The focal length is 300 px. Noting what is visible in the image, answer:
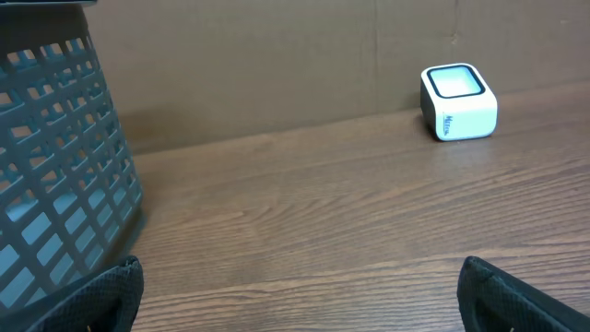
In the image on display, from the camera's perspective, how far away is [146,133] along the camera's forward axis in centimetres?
60.9

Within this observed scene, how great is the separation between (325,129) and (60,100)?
42.3 cm

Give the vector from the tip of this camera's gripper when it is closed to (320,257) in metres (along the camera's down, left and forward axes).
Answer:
(0.061, -0.026, 0.219)

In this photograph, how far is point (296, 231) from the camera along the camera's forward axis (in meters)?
0.356

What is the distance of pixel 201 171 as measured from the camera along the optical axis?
20.64 inches

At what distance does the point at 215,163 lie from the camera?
0.544 m

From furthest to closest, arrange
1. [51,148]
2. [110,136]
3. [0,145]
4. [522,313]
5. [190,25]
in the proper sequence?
[190,25], [110,136], [51,148], [0,145], [522,313]

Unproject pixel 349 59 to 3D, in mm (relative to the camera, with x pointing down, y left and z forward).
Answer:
(-200, -99, 554)

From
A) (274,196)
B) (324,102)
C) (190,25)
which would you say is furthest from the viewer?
(324,102)

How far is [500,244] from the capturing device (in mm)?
290

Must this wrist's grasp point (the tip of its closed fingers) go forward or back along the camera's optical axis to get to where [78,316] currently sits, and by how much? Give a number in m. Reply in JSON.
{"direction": "back", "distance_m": 0.028}

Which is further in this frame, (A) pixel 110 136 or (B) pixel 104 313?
(A) pixel 110 136

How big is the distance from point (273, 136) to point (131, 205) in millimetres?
304

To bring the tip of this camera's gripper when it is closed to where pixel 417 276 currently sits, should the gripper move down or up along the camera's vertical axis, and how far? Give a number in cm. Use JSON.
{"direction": "down", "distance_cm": 6.7}

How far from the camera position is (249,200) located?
42.5cm

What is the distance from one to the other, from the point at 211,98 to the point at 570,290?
0.565 meters

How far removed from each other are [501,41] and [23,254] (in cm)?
73.3

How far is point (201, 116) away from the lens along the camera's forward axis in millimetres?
597

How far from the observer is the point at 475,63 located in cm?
56.6

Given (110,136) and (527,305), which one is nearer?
(527,305)

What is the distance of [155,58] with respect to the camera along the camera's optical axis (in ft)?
1.772

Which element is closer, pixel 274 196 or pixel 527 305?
pixel 527 305

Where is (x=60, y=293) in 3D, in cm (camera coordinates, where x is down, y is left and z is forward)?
(2.9, 5.4, 6.8)

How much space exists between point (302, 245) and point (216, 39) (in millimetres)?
399

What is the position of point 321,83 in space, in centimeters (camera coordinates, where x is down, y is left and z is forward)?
(-16.1, -4.7, 57.4)

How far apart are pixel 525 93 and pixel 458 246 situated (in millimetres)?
460

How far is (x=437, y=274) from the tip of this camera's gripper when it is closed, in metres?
0.231
